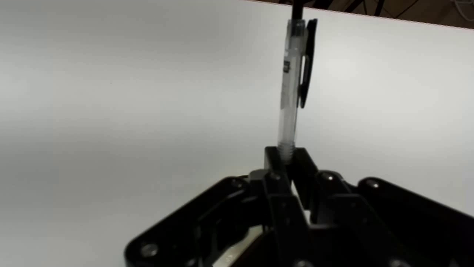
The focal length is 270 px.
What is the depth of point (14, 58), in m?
0.30
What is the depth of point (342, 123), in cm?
37.2
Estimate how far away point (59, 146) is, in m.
0.30
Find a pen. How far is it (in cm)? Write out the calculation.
Location: (300, 35)
Edges: (287, 164), (302, 19)
Span in the image = √((302 - 287)² + (164 - 19)²) = 146 px
Actual span ≈ 8.1 cm
Distance from the camera = focal length × actual span / span in the image = 270 × 8.1 / 146 = 15.0 cm
